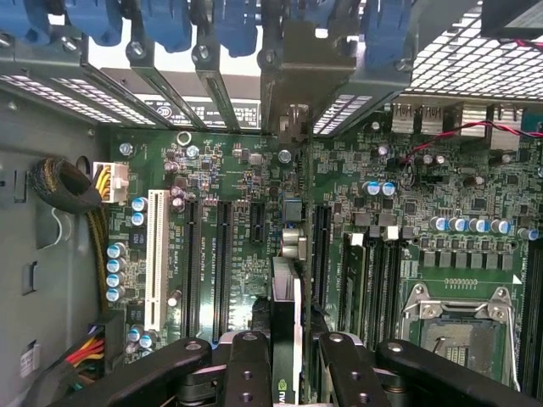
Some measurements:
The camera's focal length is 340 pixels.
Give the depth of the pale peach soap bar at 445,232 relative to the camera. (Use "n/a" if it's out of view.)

n/a

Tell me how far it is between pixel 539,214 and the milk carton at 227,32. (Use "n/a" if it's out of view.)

n/a

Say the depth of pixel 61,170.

154 millimeters

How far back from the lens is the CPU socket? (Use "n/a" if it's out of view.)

219 millimeters

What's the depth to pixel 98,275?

211 millimeters

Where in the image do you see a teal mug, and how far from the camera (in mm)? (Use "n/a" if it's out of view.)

n/a

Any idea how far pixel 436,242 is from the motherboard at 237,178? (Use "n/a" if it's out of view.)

137 millimeters

